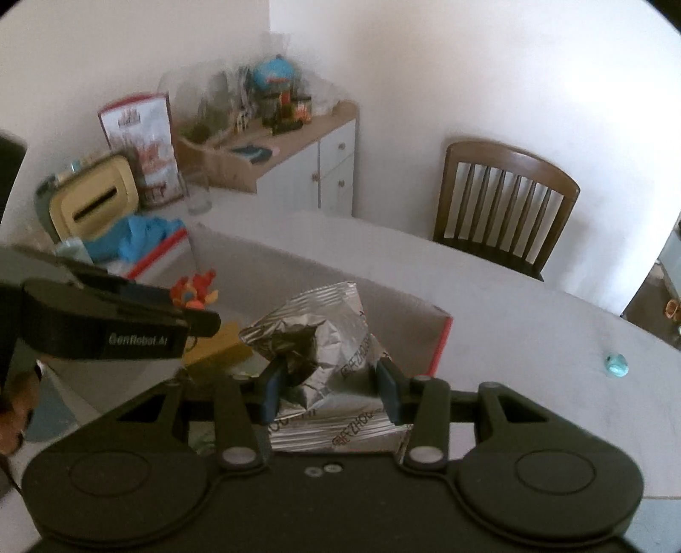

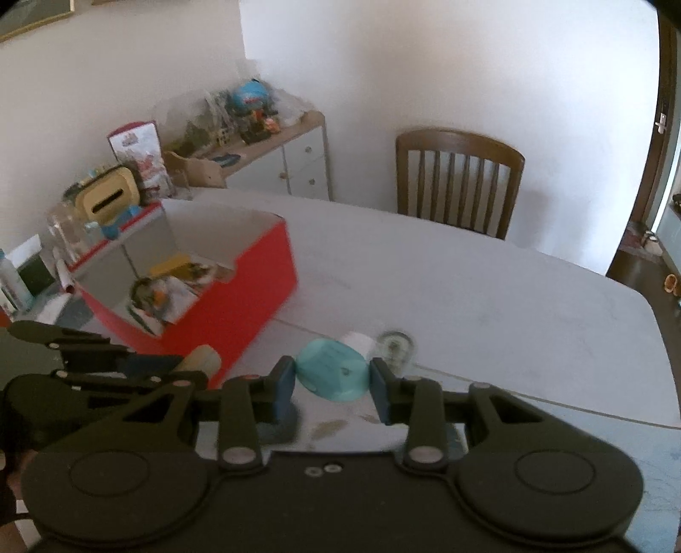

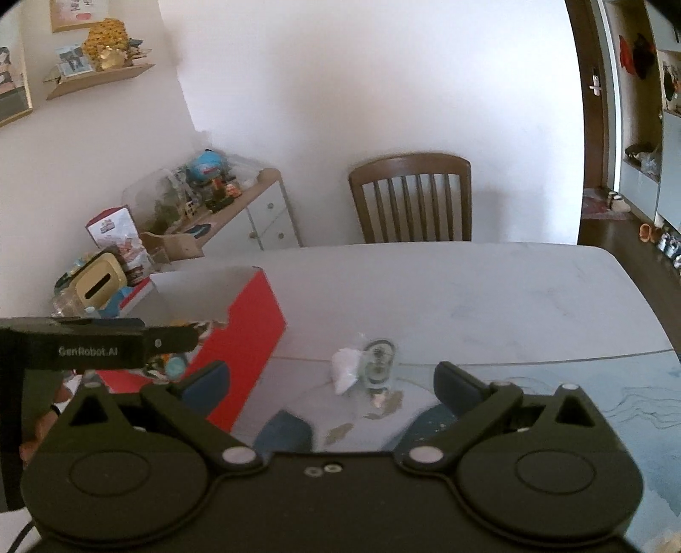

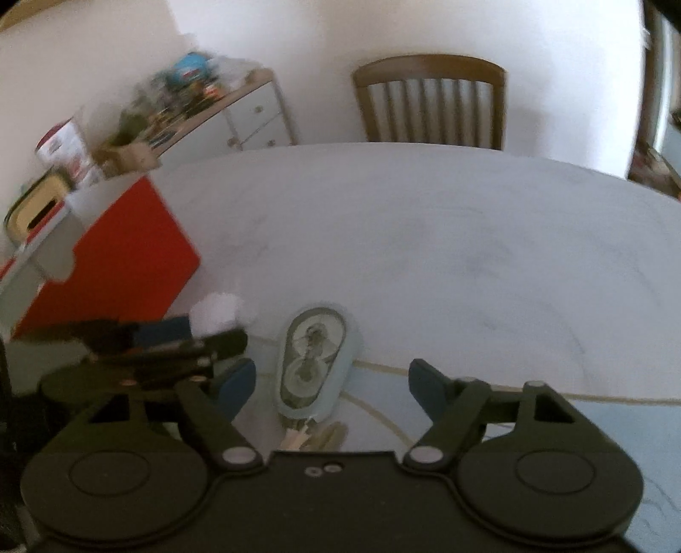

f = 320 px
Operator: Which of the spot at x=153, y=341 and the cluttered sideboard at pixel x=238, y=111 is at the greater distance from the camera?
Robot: the cluttered sideboard at pixel x=238, y=111
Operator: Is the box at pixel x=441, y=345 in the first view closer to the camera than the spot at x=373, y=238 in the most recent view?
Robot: yes
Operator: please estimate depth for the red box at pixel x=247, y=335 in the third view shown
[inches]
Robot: 15.4 inches
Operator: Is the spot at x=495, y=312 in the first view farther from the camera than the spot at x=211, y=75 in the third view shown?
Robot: no
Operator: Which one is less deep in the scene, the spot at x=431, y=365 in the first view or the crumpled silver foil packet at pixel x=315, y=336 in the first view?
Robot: the crumpled silver foil packet at pixel x=315, y=336 in the first view
